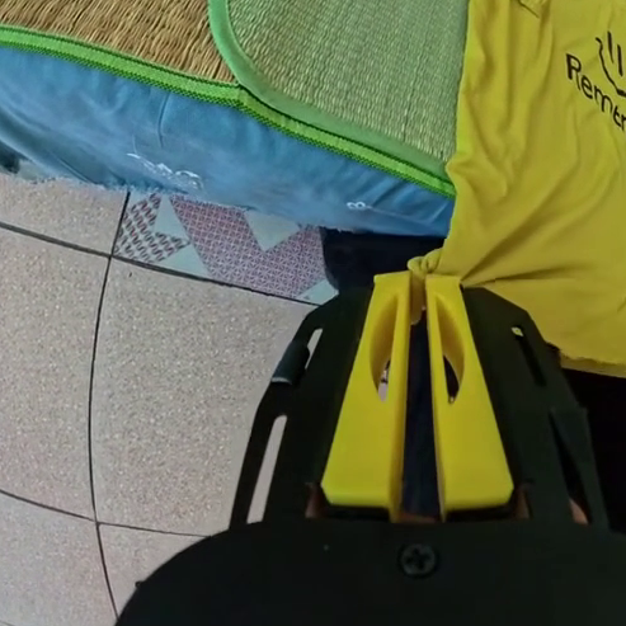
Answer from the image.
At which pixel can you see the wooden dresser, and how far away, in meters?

I can't see the wooden dresser here.

